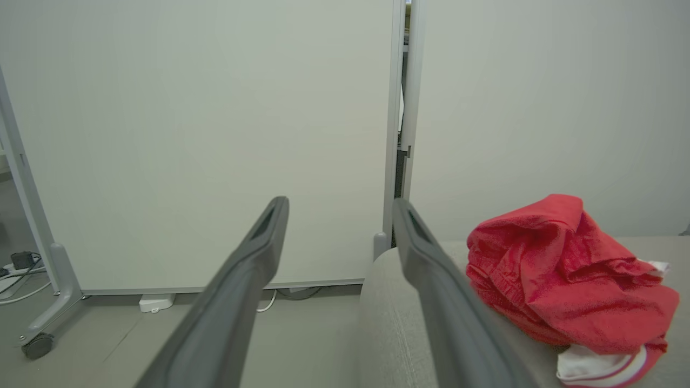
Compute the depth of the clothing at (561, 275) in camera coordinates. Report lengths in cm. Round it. Somewhere near 24 cm.
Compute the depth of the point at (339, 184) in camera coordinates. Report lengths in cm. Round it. Somewhere near 74 cm.
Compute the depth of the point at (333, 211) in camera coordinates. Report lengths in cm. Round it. Somewhere near 76 cm.
